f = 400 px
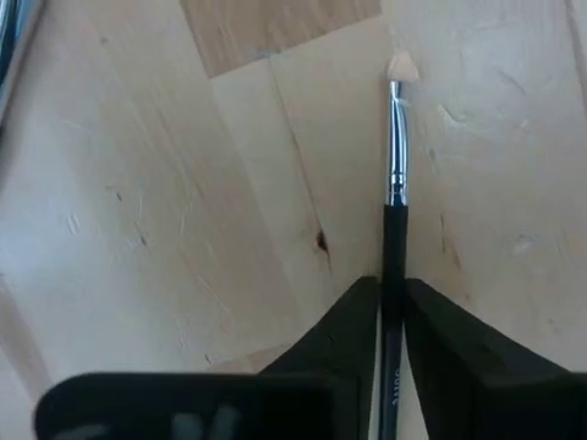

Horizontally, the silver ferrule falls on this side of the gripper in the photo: left
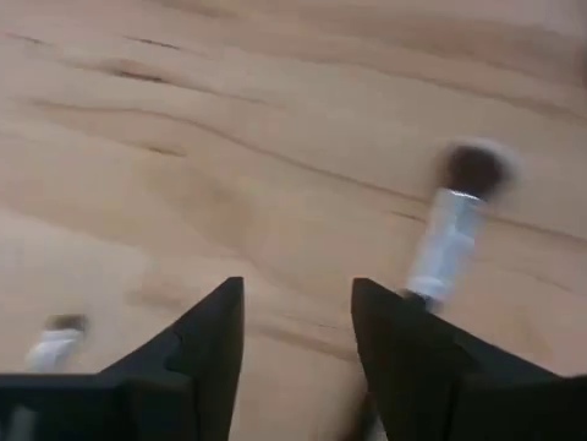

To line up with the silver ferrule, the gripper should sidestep right.
